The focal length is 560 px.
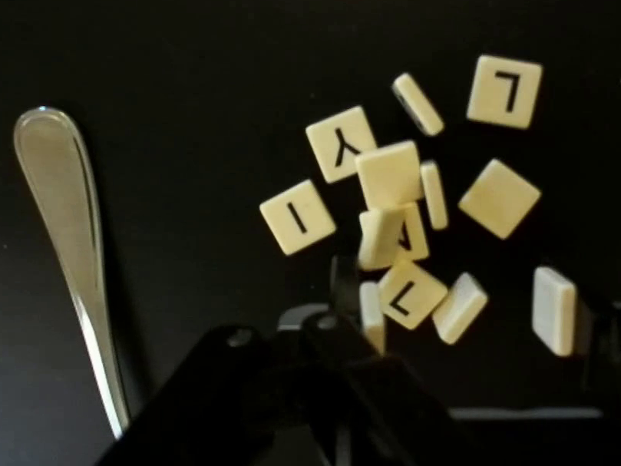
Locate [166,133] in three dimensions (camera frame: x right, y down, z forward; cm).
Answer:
(-4.6, -3.2, 18.4)

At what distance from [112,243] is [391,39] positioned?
4.46 inches

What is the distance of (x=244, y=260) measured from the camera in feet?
0.622

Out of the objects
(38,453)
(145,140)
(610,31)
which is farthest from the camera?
(38,453)

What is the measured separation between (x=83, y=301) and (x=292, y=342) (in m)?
0.102

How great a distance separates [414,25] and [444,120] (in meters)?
0.030

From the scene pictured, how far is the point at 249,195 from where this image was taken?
18.5 centimetres

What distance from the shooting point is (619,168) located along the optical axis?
0.548ft

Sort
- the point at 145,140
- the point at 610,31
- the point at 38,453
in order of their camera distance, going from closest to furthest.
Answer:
the point at 610,31 < the point at 145,140 < the point at 38,453

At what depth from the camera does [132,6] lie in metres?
0.178

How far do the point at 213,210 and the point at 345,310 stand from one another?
0.229ft

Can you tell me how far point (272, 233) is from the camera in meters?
0.186

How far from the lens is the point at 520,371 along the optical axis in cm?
18.4

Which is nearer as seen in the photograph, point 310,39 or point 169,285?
point 310,39

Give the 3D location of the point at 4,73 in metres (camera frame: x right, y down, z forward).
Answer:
(-0.098, -0.052, 0.188)

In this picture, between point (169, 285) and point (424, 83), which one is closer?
point (424, 83)

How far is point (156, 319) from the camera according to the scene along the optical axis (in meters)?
0.198

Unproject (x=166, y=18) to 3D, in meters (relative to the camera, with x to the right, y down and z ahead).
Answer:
(-0.045, -0.067, 0.177)

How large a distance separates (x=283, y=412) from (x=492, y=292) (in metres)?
0.091

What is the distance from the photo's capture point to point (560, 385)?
0.602 ft

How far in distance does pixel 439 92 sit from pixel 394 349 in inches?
3.37

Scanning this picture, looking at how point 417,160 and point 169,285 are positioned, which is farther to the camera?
point 169,285

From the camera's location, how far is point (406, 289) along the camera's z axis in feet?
0.595
